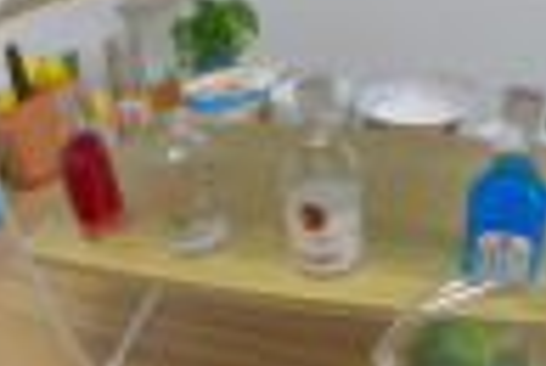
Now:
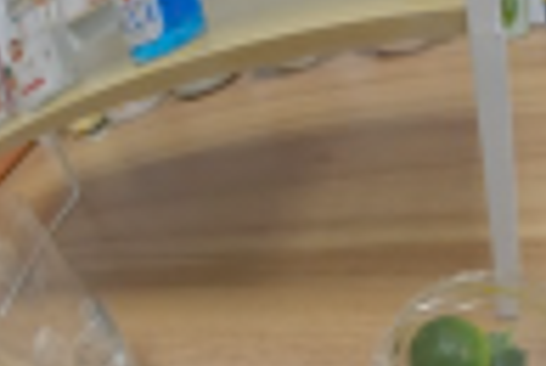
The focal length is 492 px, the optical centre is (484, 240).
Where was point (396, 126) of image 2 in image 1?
hidden
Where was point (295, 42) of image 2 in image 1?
out of view
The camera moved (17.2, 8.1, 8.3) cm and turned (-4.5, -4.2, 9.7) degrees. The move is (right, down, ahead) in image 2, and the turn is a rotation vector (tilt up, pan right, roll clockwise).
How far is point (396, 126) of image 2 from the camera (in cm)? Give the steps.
In image 1: hidden, so can't triangulate
Estimated depth ≈ 42.3 cm
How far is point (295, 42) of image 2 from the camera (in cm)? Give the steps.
In image 1: out of view, so can't triangulate
Estimated depth ≈ 15.4 cm
